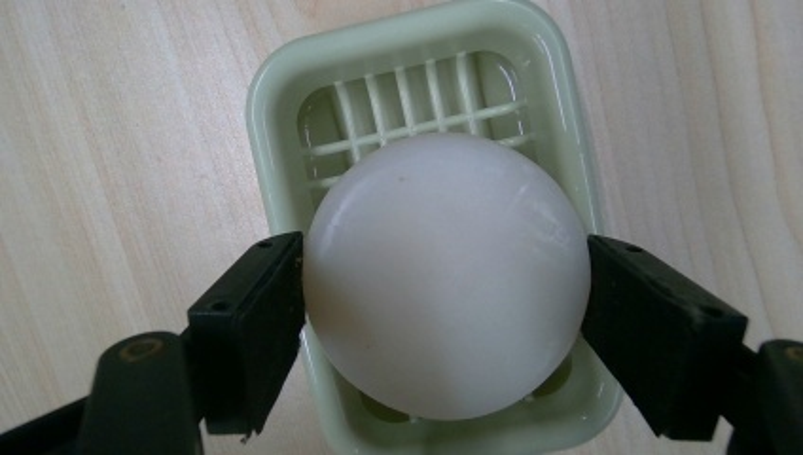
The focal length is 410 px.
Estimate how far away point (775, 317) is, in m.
0.140
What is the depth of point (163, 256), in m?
0.144
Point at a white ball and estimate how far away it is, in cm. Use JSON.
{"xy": [447, 270], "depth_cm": 7.4}
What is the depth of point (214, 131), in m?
0.139
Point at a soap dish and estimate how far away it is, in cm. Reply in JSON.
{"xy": [455, 67], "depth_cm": 11.7}
